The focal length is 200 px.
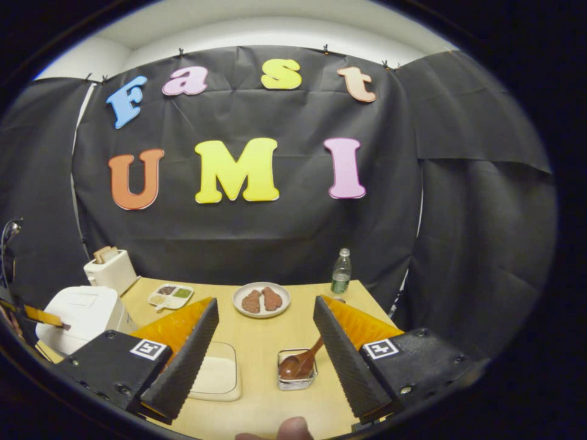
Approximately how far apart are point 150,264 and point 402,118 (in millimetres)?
1612

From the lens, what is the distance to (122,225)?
0.649 meters

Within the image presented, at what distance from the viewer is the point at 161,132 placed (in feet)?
2.147

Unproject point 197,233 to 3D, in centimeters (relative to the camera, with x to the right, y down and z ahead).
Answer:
(-40.7, 6.6, 76.4)

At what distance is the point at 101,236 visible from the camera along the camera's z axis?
589 mm

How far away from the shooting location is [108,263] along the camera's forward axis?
46.1 cm

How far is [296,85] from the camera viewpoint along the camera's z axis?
31.01 inches

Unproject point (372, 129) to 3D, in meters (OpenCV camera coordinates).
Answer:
(0.419, -0.518, 0.848)

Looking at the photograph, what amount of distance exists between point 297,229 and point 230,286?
385 millimetres

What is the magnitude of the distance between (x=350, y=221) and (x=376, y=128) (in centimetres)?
57.1

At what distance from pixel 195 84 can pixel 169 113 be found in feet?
0.746

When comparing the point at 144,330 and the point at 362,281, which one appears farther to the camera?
the point at 362,281

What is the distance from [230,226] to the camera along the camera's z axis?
2.593ft

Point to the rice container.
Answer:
(217, 376)

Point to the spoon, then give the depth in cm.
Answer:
(301,364), 27.8 cm

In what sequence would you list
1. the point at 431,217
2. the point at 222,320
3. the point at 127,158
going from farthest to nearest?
the point at 431,217, the point at 127,158, the point at 222,320

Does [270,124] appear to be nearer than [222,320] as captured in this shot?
No

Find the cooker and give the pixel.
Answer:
(82, 311)

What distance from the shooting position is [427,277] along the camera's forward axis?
2.644 feet

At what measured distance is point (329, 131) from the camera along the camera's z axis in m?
0.835
